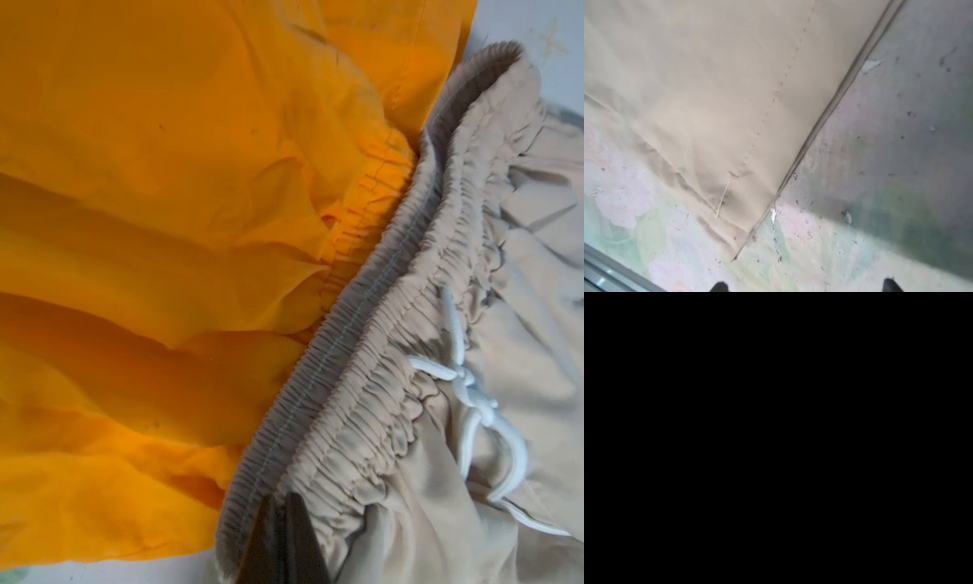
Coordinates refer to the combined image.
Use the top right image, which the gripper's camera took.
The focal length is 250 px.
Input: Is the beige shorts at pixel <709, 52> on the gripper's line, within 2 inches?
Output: No.
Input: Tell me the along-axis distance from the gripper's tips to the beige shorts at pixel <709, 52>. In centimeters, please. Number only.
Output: 5.8
